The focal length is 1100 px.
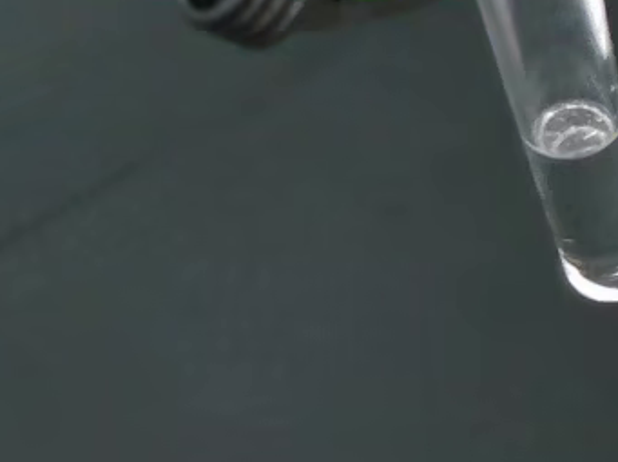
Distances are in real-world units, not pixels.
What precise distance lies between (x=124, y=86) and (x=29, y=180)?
0.08 m

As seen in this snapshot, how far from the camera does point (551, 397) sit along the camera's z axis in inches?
17.08

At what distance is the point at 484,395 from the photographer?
1.442 ft

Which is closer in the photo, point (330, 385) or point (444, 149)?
point (330, 385)

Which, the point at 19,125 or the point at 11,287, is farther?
the point at 19,125

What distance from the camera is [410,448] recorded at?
429 mm

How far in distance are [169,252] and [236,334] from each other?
6.2 centimetres

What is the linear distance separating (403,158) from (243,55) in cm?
12.6

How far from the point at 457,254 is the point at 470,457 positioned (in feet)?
0.33

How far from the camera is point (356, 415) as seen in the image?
1.452 feet

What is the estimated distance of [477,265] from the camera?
484 mm

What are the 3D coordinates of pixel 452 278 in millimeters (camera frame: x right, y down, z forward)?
(62, 21, 482)

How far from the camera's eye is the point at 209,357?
1.555 feet

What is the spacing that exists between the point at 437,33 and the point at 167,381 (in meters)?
0.25

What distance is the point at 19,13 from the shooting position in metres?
0.67

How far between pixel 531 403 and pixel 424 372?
4.4 centimetres

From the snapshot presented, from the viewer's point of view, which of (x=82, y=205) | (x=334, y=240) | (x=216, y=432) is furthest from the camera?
(x=82, y=205)

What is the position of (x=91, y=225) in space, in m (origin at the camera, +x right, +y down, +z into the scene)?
(-0.106, -0.003, 0.539)

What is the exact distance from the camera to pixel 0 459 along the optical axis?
457mm

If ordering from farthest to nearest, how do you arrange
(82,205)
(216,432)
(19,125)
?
(19,125) → (82,205) → (216,432)

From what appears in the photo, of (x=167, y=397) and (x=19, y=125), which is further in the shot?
(x=19, y=125)

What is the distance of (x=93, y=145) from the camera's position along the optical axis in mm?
579

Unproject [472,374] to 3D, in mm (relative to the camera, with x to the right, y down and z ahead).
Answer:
(66, 58, 447)
